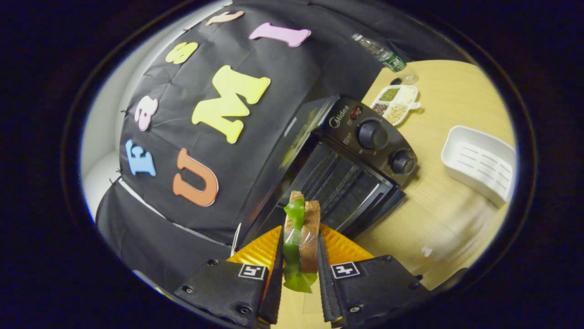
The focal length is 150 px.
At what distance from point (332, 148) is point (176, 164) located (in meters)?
0.89

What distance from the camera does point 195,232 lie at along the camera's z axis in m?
0.93

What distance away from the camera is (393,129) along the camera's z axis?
15.9 cm

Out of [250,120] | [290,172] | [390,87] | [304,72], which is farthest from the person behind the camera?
[250,120]

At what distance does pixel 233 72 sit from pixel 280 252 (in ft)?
2.28

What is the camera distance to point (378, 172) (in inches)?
7.43

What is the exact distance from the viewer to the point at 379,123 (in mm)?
148

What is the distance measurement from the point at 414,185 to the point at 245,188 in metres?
0.73

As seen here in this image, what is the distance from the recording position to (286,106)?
1.824 feet

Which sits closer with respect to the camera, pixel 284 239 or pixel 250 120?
pixel 284 239

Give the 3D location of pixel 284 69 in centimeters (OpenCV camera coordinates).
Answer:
(-3.9, -44.7, 47.0)

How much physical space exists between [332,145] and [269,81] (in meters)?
0.53

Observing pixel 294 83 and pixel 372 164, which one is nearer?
pixel 372 164

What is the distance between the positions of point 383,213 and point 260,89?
628 mm

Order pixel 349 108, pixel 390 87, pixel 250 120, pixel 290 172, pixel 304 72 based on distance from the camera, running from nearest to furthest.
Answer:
pixel 349 108 → pixel 290 172 → pixel 390 87 → pixel 304 72 → pixel 250 120

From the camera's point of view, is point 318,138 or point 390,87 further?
point 390,87

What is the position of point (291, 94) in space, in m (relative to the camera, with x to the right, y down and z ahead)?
(-0.007, -0.331, 0.528)

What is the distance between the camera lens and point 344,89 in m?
0.51

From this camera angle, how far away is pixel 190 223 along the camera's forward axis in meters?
0.89

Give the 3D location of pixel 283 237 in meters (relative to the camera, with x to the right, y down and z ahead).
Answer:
(-0.009, 0.070, 0.117)

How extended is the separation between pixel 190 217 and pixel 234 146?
2.507 ft

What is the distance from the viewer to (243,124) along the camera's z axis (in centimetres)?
60.2

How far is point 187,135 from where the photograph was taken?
59.8cm
